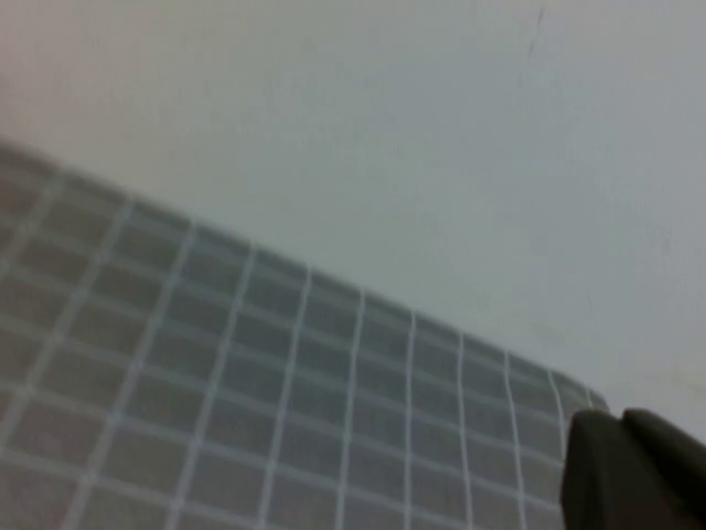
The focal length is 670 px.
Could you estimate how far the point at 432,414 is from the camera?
0.529 meters

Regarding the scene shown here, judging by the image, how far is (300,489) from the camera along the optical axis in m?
0.420

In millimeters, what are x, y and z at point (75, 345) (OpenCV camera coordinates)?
(-166, 39, 406)

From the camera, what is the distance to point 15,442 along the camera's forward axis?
1.148 feet

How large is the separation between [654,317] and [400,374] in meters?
0.242

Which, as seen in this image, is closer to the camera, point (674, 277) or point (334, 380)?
point (334, 380)

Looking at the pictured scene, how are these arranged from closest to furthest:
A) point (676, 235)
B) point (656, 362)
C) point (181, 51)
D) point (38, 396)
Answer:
point (38, 396)
point (181, 51)
point (676, 235)
point (656, 362)

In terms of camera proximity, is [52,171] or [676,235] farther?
[676,235]

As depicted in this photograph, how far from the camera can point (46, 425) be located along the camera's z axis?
1.195 ft

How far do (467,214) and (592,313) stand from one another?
0.549 ft

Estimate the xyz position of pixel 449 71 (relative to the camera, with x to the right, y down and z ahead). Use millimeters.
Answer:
(65, -137, 442)

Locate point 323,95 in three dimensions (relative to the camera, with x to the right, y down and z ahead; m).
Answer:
(-0.018, -0.124, 0.451)

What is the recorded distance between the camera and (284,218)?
20.44 inches

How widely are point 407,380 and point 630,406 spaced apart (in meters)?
0.291

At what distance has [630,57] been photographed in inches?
17.10

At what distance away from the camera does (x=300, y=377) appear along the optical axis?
481mm

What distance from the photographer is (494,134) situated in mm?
472

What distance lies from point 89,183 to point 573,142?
1.146ft

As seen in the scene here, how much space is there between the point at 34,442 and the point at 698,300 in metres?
0.528

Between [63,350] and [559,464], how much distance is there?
15.95 inches

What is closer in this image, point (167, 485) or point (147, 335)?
point (167, 485)

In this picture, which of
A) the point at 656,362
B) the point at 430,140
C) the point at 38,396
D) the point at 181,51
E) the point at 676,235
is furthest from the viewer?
the point at 656,362

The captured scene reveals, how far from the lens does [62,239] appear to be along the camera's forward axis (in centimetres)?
45.5
